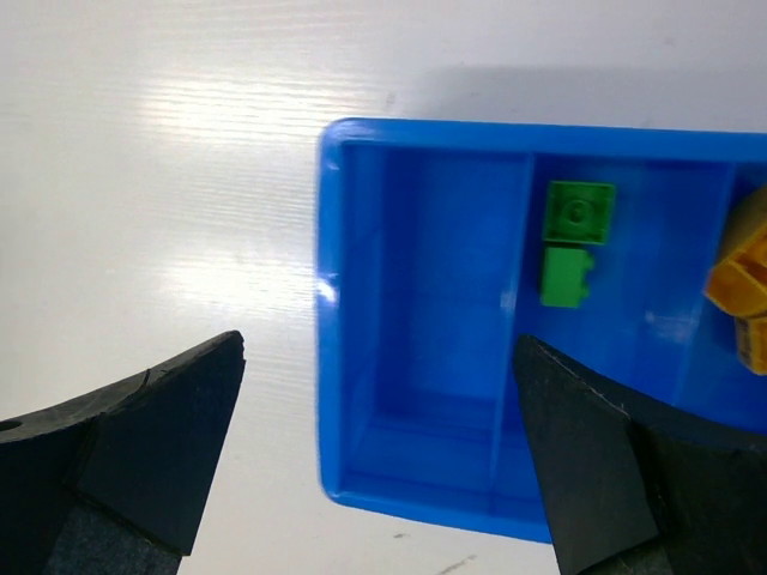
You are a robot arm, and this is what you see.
Q1. does the tool need to go right to center on the blue bin @ x=325, y=300
A1. No.

Q2. Measured only along the gripper's pointing direction, how far away from the fingertips is the blue bin @ x=325, y=300 in cm?
A2. 5.6

